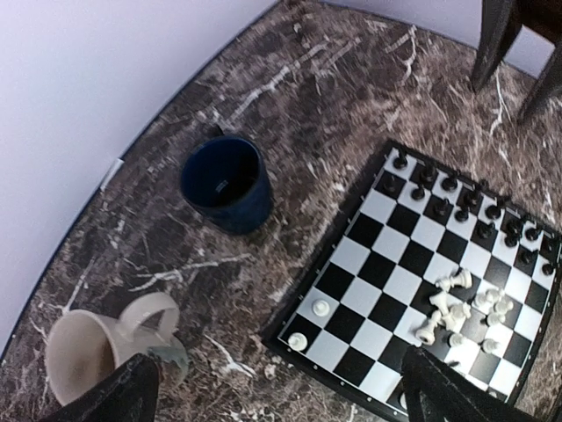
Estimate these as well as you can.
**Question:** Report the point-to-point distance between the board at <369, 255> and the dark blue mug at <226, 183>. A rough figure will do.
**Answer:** 7 inches

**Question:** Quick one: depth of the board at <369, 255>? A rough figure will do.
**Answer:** 12 inches

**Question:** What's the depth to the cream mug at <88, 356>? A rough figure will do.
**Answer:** 9 inches

